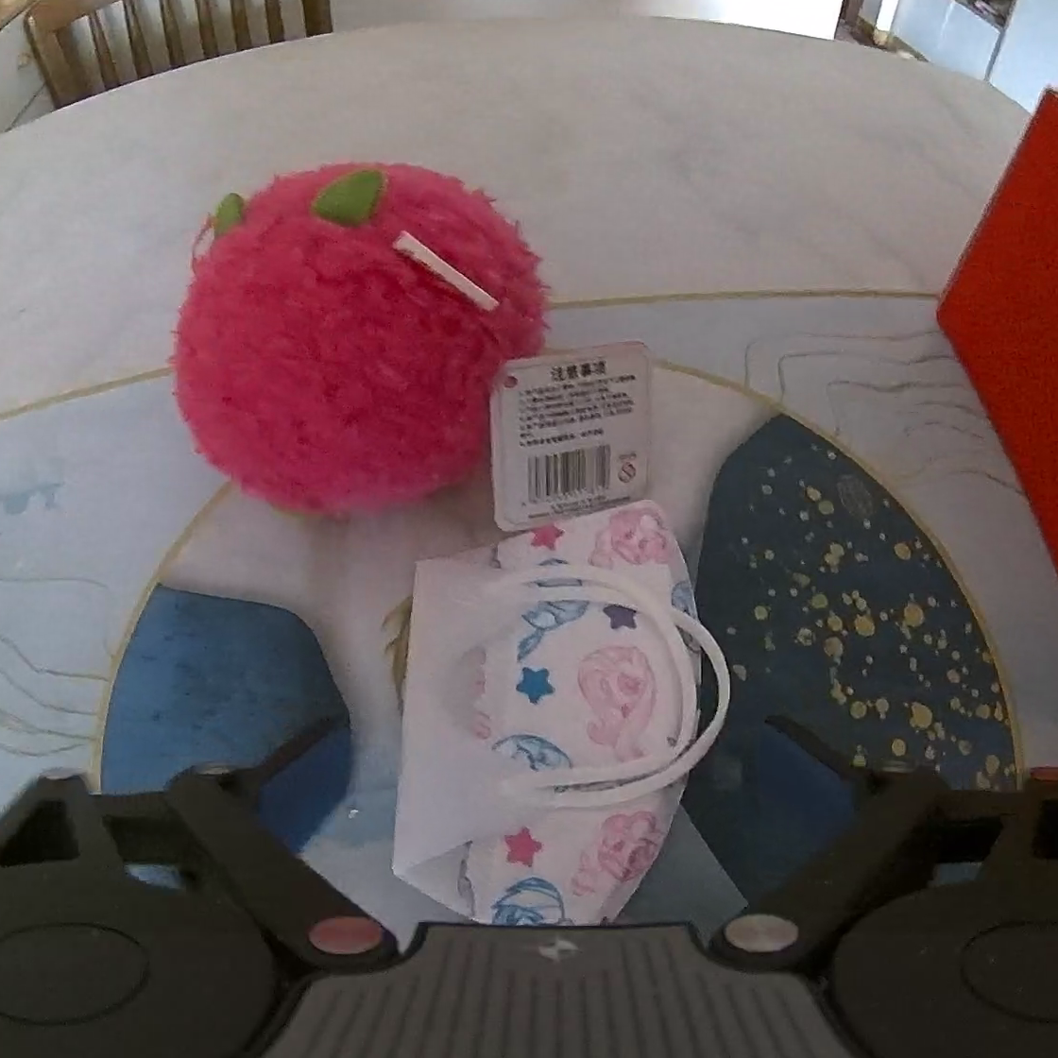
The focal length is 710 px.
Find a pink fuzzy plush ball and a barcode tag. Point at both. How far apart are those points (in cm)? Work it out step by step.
Pink fuzzy plush ball: at (354, 344), depth ≈ 13.5 cm
Barcode tag: at (571, 433), depth ≈ 17.2 cm
Gap in the image plane ≈ 4.6 cm
Depth gap = 17.2 − 13.5 = 3.7 cm
Total distance = √(gap in the image plane² + depth gap²) = √(4.6² + 3.7²) = 5.9 cm
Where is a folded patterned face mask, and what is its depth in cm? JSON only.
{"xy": [562, 712], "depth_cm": 16.1}
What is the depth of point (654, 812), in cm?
15.2
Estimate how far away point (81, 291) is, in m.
0.236
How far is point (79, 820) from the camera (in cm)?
7.2
